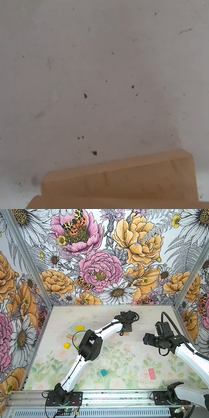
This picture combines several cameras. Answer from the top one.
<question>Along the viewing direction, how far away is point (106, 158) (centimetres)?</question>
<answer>13.3 centimetres, roughly.</answer>
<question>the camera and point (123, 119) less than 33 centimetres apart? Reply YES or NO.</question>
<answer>YES</answer>
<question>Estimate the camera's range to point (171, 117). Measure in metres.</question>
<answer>I'd estimate 0.133 metres.</answer>
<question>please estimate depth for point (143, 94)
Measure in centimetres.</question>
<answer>Looks like 13.3 centimetres.</answer>
